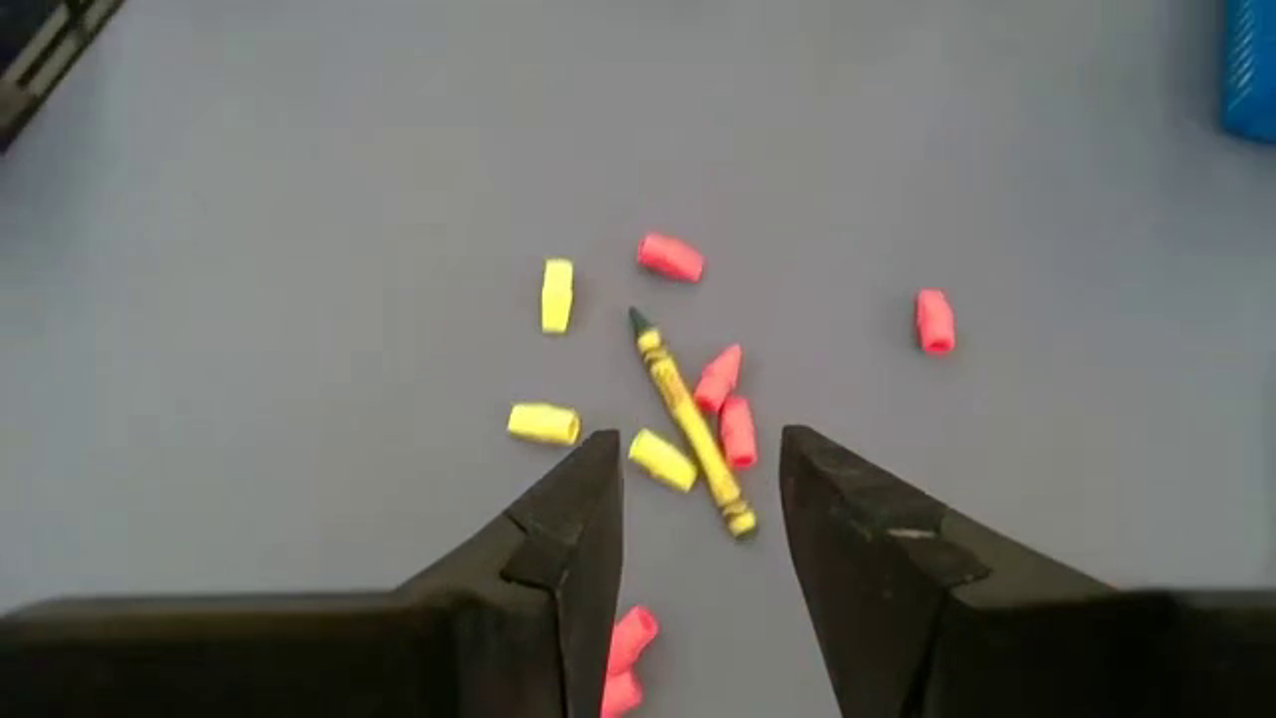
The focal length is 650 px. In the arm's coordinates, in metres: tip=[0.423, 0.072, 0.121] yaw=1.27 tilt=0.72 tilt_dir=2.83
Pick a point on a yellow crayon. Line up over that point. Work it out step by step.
Yellow crayon: at (724, 487)
Where the gripper would land: (664, 540)
Gap right in the picture ≈ 0.020 m
Gap up in the picture ≈ 0.017 m
Picture right, in the arm's axes = (cos(yaw), sin(yaw)) = (cos(1.27), sin(1.27)) = (0.296, 0.955)
Picture up, in the arm's axes = (-sin(yaw), cos(yaw)) = (-0.955, 0.296)
Move = gap right * picture right + gap up * picture up = 0.020 * (0.296, 0.955) + 0.017 * (-0.955, 0.296) = (-0.010, 0.024) m
Goal = tip + move = (0.423, 0.072) + (-0.010, 0.024) = (0.413, 0.096) m
Distance to move = sqrt((-0.010)^2 + 0.024^2) = 0.026 m
Lined up to begin with (within 0.02 m)? 0.026 >= 0.02, so no
